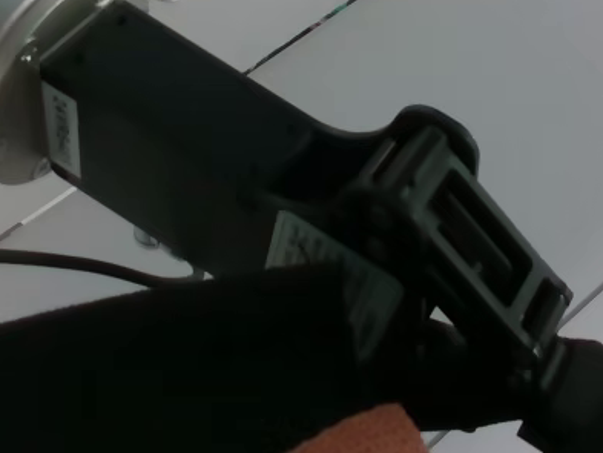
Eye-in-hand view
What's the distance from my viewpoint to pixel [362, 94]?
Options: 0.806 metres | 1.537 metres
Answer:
0.806 metres
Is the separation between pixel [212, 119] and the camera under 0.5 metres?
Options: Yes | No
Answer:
Yes
